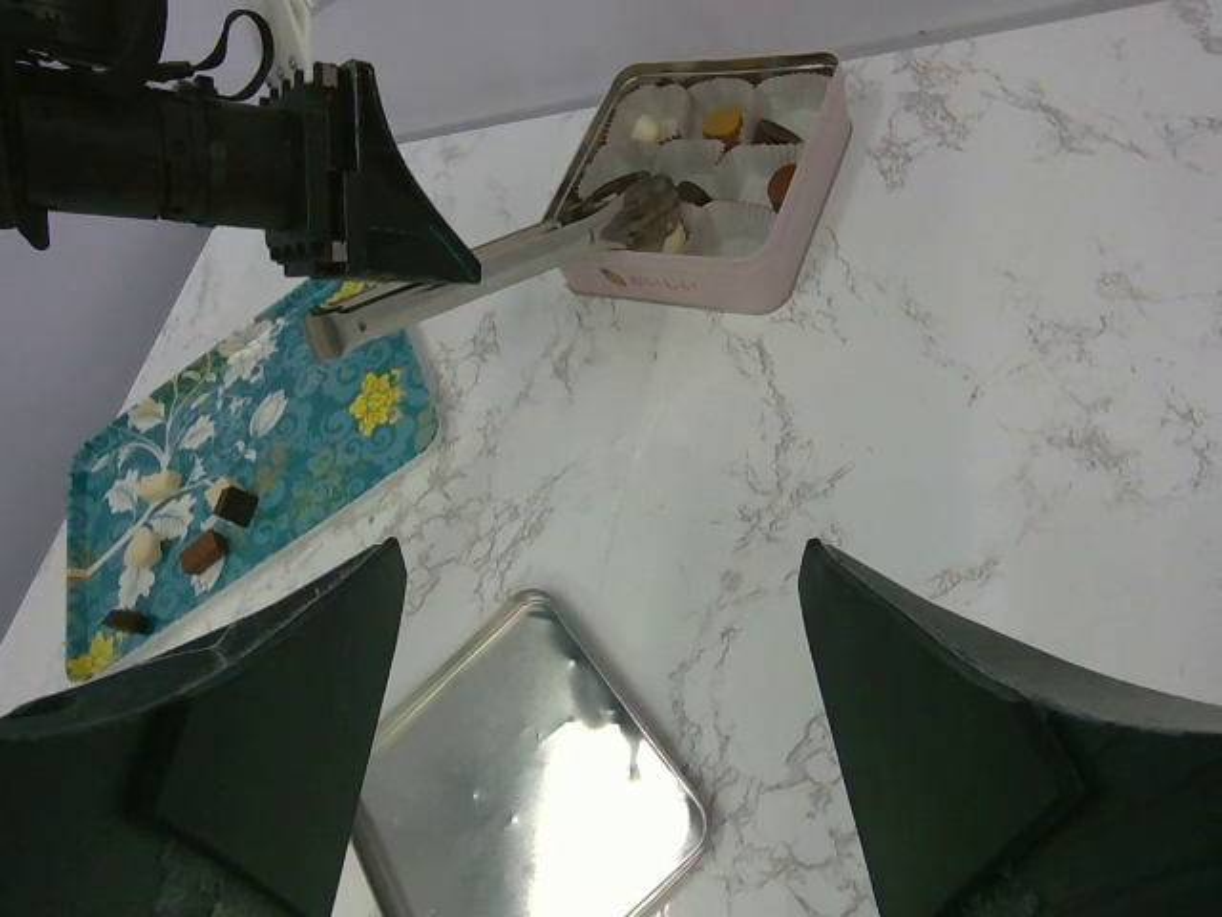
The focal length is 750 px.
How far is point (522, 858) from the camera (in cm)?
40.9
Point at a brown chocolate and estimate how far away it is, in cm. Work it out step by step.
Location: (210, 545)
Edge pixels: (183, 569), (223, 537)
Apparent size = sqrt((223 - 183)^2 + (569 - 537)^2) = 51 px
Actual size ≈ 4.0 cm
Distance = focal length * actual size / apparent size = 750 * 4.0 / 51 = 58.8 cm
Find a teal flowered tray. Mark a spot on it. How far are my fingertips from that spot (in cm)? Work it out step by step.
Where the fingertips would meet: pixel (598, 564), depth ≈ 14.9 cm
Teal flowered tray: pixel (308, 430), depth ≈ 62.5 cm
Forward = object depth - fingertip depth = 62.5 - 14.9 = 47.6 cm
Right of the fingertips ≈ -25.0 cm
Down from the fingertips ≈ -4.6 cm
Distance = sqrt(forward^2 + right^2 + down^2) = sqrt(47.6^2 + (-25.0)^2 + (-4.6)^2) = 54.0 cm
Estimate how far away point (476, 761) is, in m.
0.444
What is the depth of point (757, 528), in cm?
44.0
